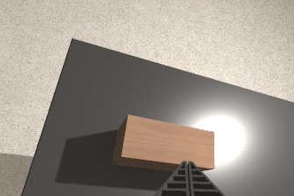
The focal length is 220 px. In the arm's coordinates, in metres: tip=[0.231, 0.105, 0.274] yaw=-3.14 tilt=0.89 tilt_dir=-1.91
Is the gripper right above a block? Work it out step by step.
Block: at (162, 145)
Where the gripper would land if it went straight down: (134, 179)
Gap right in the picture ~ 0.015 m
Gap up in the picture ~ 0.038 m
Picture right, in the arm's axes = (cos(yaw), sin(yaw)) = (cos(-3.14), sin(-3.14)) = (-1.000, -0.002)
Picture up, in the arm's axes = (-sin(yaw), cos(yaw)) = (0.002, -1.000)
Move = gap right * picture right + gap up * picture up = 0.015 * (-1.000, -0.002) + 0.038 * (0.002, -1.000) = (-0.015, -0.038) m
New position = tip + move = (0.231, 0.105) + (-0.015, -0.038) = (0.216, 0.067) m
Length of the move = sqrt((-0.015)**2 + (-0.038)**2) = 0.041 m
Lined up (within 0.02 m)? 0.041 >= 0.02, so no
